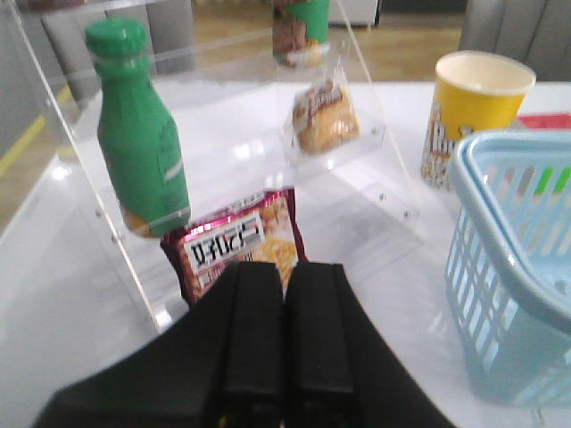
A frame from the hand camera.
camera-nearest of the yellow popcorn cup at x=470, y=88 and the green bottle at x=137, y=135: the green bottle
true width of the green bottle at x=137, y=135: 0.062 metres
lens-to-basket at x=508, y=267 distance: 0.302 metres
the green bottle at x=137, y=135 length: 0.188 metres
